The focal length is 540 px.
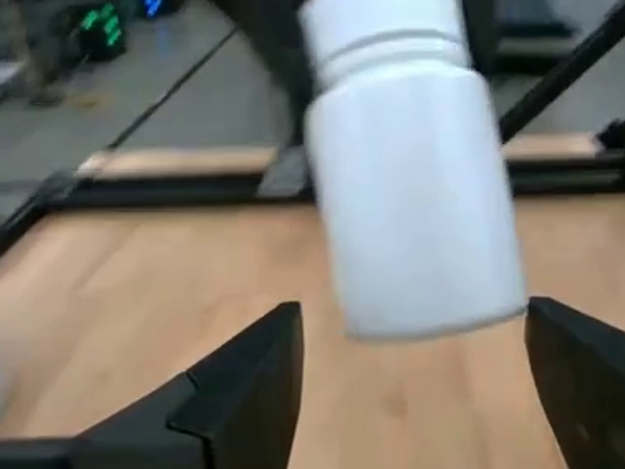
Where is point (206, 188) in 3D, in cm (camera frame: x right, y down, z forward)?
(-13.3, -5.9, 69.6)

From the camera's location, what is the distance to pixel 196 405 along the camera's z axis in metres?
0.07

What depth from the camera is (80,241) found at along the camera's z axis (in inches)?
25.31

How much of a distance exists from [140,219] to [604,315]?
520mm

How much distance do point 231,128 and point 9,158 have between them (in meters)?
1.26

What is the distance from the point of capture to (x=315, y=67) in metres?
0.11

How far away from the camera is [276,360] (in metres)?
0.08

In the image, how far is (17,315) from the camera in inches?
21.05

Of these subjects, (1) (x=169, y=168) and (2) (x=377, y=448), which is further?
(1) (x=169, y=168)

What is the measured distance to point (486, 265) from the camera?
0.09 meters

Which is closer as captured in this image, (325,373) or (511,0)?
(325,373)

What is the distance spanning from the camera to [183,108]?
3.59 meters

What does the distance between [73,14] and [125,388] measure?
4.81 m

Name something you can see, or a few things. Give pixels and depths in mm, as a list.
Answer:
- bottle (415, 153): 96 mm

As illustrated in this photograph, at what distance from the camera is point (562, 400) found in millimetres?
87

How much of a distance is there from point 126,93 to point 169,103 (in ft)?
1.65

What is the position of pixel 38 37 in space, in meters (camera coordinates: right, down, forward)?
(-2.112, -1.533, 4.307)

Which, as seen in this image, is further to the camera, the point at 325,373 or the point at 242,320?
the point at 242,320
